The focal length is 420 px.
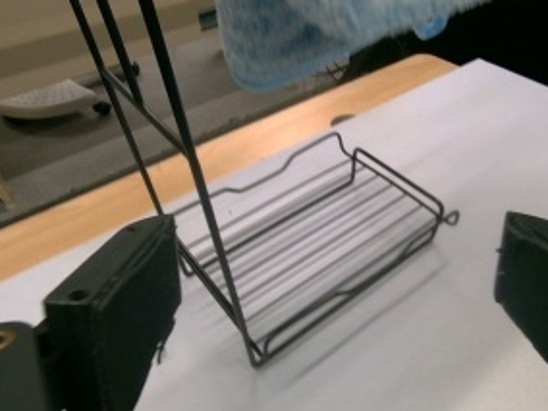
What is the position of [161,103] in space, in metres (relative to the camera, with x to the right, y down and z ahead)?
(-0.473, -0.430, 1.790)

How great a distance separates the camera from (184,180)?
490 millimetres

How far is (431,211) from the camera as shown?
15.86 inches

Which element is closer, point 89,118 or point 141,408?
point 141,408

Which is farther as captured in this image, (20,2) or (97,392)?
(20,2)

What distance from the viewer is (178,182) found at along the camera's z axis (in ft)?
1.605

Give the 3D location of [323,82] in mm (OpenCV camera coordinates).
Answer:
(221, -551, 1869)

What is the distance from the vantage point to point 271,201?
43.0 cm

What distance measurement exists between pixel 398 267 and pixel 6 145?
1.717 meters

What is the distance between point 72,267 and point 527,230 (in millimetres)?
382

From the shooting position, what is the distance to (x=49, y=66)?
1265 mm

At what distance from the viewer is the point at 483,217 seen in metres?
0.393

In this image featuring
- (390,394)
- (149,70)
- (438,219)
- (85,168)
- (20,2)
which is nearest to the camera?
(390,394)

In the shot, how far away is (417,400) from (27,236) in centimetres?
39.9

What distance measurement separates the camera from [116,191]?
48.4 cm

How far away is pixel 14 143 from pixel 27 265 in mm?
1473

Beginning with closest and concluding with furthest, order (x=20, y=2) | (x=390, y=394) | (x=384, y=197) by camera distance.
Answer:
(x=390, y=394) → (x=384, y=197) → (x=20, y=2)

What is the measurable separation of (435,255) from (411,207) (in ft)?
0.207

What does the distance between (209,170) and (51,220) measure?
0.581ft

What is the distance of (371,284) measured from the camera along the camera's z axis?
346mm

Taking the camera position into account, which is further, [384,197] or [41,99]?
[41,99]

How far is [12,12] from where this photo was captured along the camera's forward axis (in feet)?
3.765

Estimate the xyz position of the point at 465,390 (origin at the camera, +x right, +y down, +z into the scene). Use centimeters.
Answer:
(13.1, 12.7, 27.7)
